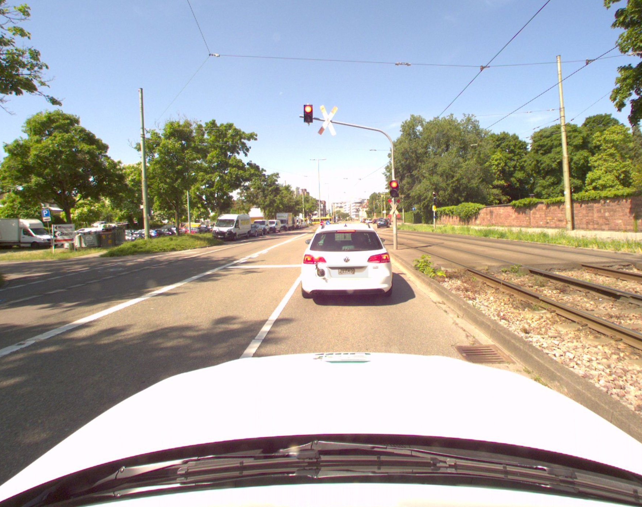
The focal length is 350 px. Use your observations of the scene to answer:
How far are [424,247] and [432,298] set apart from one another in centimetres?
976

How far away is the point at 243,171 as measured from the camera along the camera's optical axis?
3416 centimetres

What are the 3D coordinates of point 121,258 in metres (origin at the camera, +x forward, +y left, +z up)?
(19.63, 10.62, -0.18)

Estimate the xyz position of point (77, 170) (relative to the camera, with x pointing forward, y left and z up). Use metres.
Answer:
(23.02, 15.54, 5.35)

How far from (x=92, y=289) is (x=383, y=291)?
7543 mm

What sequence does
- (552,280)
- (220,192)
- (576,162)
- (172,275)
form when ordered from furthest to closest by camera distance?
1. (576,162)
2. (220,192)
3. (172,275)
4. (552,280)

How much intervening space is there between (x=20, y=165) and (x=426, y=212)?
4795 cm

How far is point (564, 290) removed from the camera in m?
6.94

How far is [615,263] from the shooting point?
30.7 feet

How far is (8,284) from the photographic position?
40.1 feet

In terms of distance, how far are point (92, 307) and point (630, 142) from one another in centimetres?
8929

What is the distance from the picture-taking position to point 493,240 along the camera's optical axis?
18376 millimetres

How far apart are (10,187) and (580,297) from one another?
1110 inches

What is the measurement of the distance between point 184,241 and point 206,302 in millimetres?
20653

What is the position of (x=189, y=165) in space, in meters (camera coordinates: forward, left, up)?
(26.28, 9.70, 6.56)

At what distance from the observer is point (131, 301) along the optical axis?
7.36 m

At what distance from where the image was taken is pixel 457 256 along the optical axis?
11790mm

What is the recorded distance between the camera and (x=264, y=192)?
56.9 metres

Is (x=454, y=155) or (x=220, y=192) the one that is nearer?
(x=220, y=192)

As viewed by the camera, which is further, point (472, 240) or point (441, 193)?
point (441, 193)

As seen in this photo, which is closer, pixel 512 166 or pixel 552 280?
pixel 552 280

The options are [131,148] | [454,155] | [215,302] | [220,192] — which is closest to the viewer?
[215,302]

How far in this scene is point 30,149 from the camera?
864 inches
